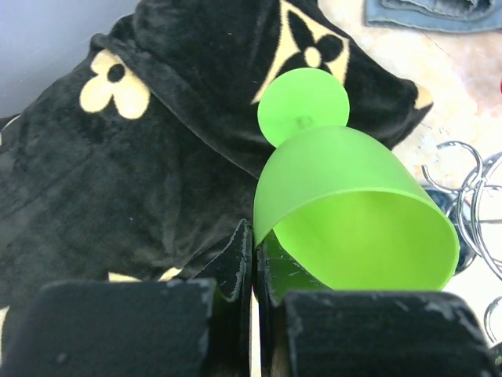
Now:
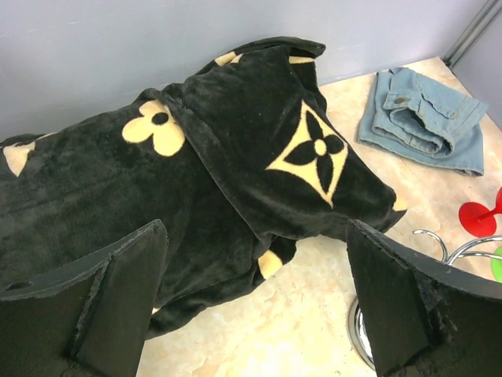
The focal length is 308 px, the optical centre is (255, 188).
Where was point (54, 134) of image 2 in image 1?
[16, 120]
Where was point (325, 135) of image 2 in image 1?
[316, 39]
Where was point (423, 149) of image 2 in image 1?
[453, 12]
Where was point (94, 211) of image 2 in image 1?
[80, 199]
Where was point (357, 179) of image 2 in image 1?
[365, 85]
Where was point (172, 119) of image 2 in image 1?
[128, 71]
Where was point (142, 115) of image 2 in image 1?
[96, 74]
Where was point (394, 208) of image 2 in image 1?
[417, 106]
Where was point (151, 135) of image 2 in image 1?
[112, 97]
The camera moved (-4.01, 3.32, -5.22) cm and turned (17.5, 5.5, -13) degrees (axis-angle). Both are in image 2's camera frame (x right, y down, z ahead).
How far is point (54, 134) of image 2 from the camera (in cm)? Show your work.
Same point in image 1: (16, 120)
Lens distortion: small
Corrected for the turn = (16, 120) rotated by (-17.5, -5.5, 13) degrees = (-10, 156)
Parallax in x = -10 − 54 = -64 px
Pixels from centre = -10 − 255 = -265 px
Depth = (focal length × move right − pixels from centre × move ahead) ÷ parallax = (308 × (-4.01) − (-265) × (-5.22)) ÷ (-64) = (-1235.08 − 1383.3) ÷ (-64) = -2618.38 ÷ (-64) = 40.9 cm
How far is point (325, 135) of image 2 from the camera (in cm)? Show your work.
Same point in image 1: (316, 39)
Lens distortion: small
Corrected for the turn = (316, 39) rotated by (-17.5, -5.5, 13) degrees = (301, 156)
Parallax in x = 301 − 325 = -24 px
Pixels from centre = 301 − 255 = 46 px
Depth = (focal length × move right − pixels from centre × move ahead) ÷ parallax = (308 × (-4.01) − 46 × (-5.22)) ÷ (-24) = (-1235.08 − (-240.12)) ÷ (-24) = -994.96 ÷ (-24) = 41.5 cm
